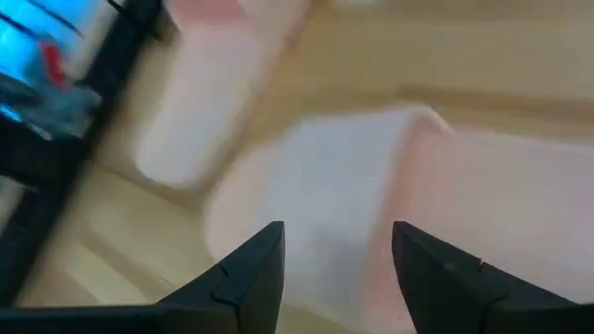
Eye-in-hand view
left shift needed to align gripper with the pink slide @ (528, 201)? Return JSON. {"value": false}
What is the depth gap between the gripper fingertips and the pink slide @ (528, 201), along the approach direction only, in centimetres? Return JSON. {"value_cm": 4.3}
